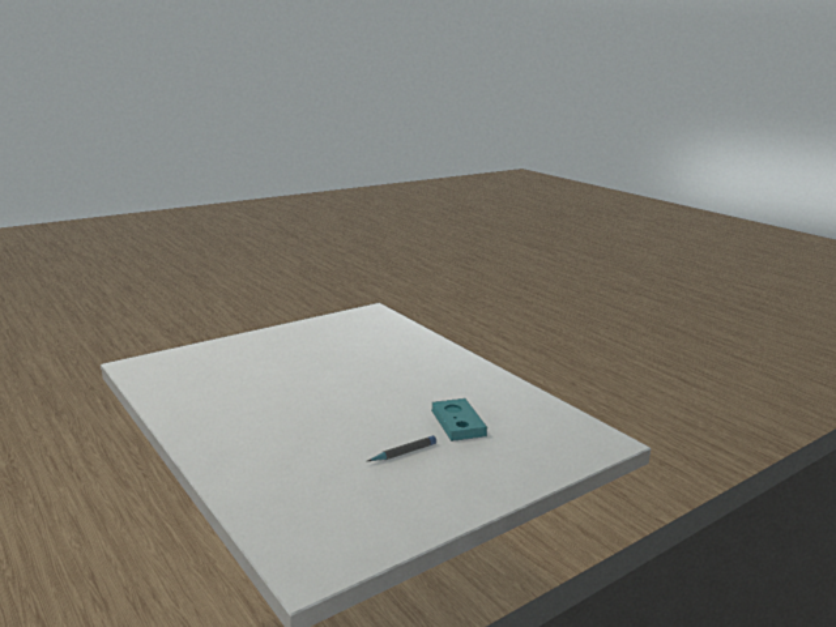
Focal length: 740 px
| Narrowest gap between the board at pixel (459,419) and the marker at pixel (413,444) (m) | 0.025 |
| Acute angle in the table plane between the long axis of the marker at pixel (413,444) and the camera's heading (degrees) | 56 |
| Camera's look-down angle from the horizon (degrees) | 21 |
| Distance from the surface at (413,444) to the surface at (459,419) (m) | 0.098 |
